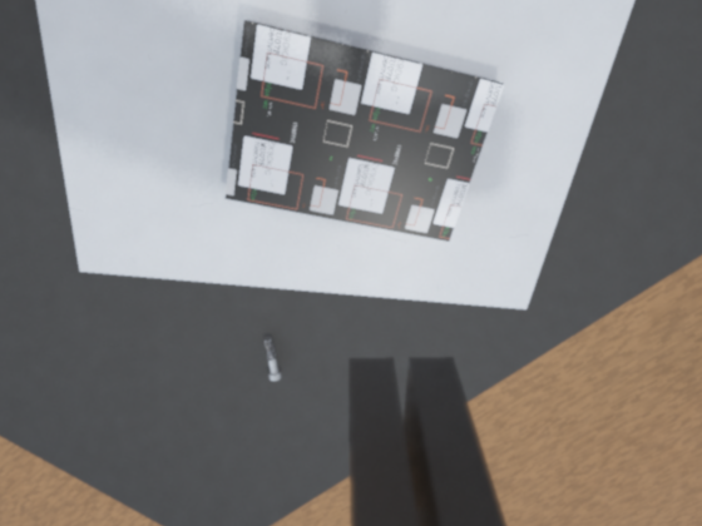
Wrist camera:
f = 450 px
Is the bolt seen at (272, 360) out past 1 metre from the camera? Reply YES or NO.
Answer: NO
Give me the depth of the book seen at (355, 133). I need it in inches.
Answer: 12.6 inches
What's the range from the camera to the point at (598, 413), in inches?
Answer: 69.9 inches
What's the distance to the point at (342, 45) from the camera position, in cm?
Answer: 29.4 centimetres
